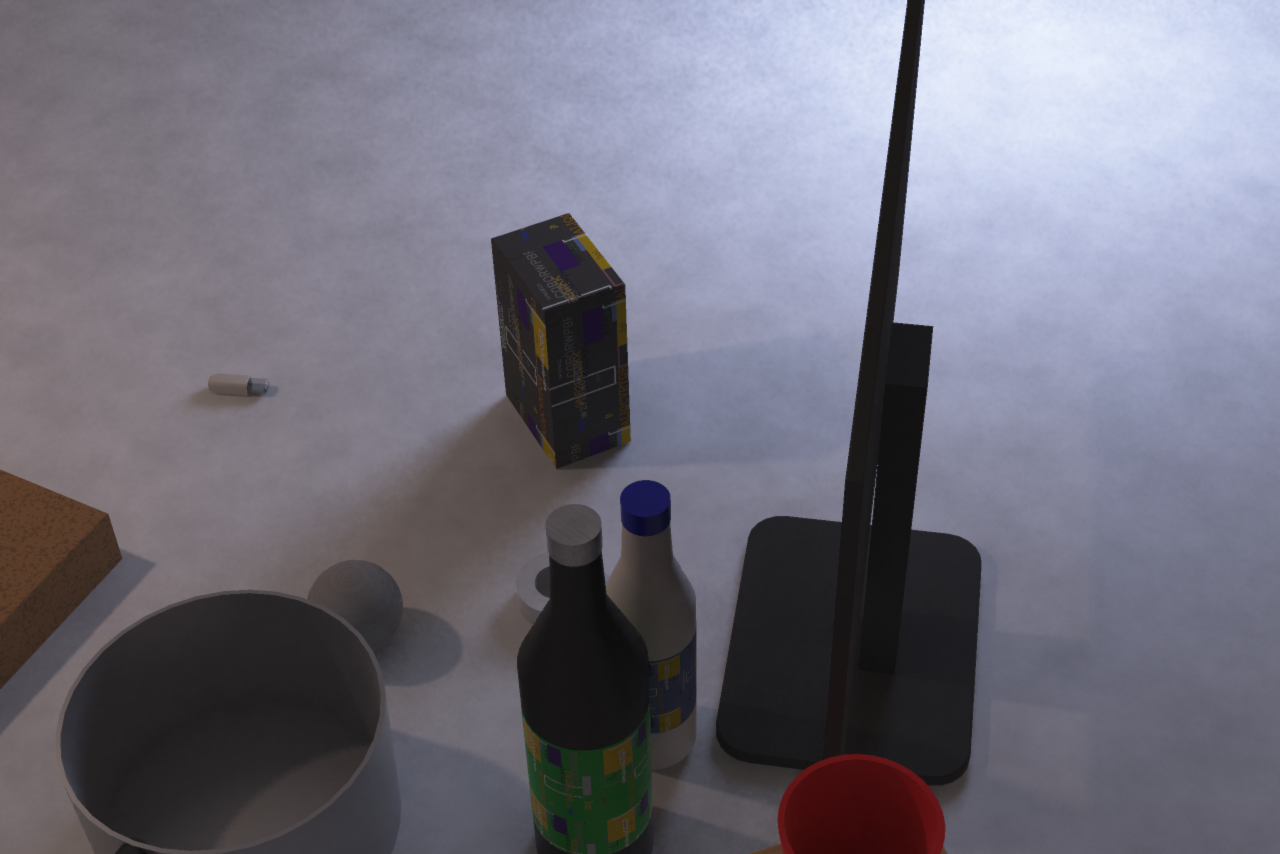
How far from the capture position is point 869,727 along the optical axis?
128.4cm

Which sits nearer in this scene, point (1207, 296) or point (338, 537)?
point (338, 537)

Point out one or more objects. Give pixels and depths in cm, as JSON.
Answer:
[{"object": "bottle", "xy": [659, 616], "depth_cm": 117.4}, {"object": "box", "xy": [563, 339], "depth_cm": 138.9}]

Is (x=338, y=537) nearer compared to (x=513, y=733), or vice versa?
(x=513, y=733)

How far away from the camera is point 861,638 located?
1.29 meters

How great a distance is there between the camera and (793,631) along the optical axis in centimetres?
134.4

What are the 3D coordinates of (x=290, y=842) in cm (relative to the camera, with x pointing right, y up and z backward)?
(-20.4, -24.2, -111.9)

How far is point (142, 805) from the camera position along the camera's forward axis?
1.26 meters

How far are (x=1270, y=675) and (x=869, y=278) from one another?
1.608ft

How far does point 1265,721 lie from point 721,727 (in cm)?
36.7

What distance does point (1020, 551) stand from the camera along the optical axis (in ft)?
4.61

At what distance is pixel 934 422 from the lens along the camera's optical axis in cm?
150.3

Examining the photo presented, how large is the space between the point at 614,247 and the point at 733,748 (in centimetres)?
54.4

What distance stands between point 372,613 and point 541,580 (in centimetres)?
13.6

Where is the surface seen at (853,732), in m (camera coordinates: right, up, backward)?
(0.142, -0.204, -1.281)

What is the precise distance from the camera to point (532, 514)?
4.733 ft

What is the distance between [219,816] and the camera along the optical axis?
1.25 meters

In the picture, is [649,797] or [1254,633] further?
[1254,633]
